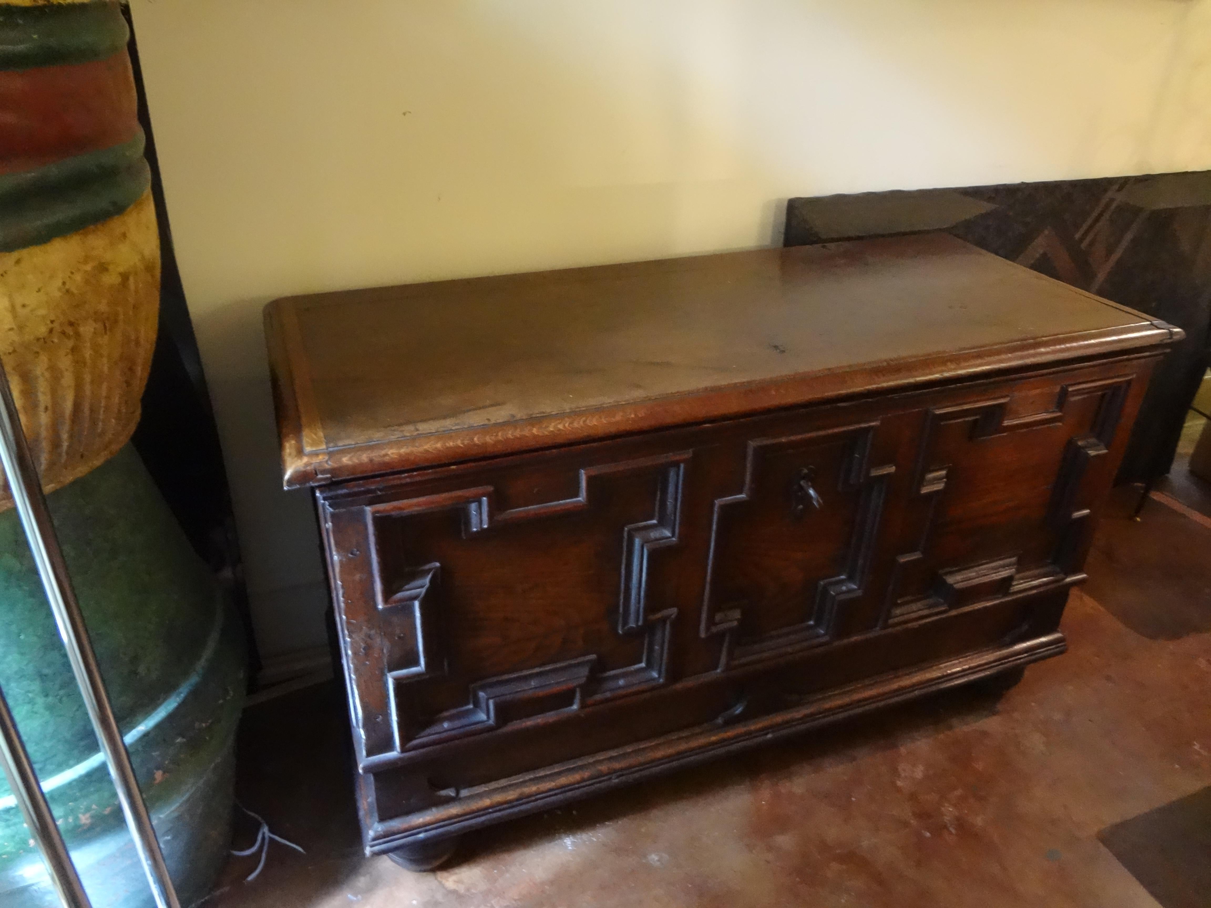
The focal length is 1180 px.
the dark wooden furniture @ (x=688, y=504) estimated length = 3.6 ft.
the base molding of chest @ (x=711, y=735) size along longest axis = 3.4 ft.
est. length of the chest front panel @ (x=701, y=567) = 3.5 ft.
